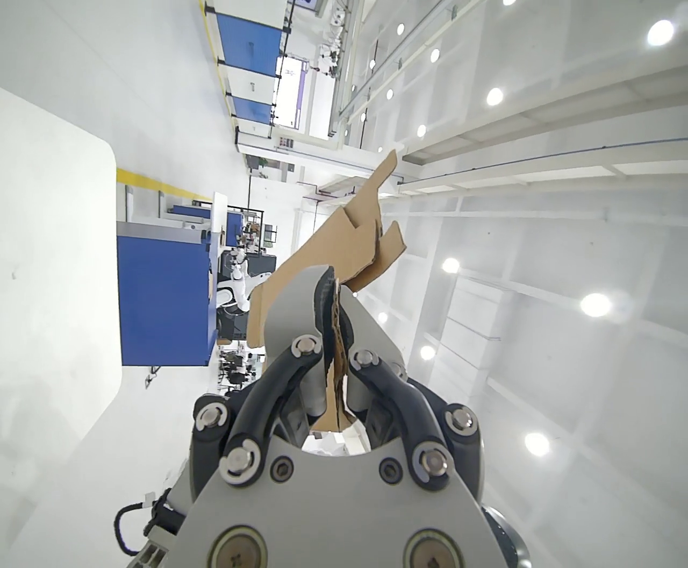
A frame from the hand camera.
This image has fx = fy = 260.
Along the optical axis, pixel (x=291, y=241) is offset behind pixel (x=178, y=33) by 5.02 meters.
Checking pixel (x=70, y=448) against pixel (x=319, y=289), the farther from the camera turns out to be pixel (x=70, y=448).
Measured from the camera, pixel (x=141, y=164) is 2.03 meters away.
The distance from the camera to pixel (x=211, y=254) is 1.24 meters.
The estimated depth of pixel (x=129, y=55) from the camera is 1.60 meters.
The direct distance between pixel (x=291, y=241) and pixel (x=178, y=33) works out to 5.15 meters.
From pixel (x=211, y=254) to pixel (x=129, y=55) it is 1.70 meters.
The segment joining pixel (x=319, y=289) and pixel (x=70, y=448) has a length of 0.67 meters.
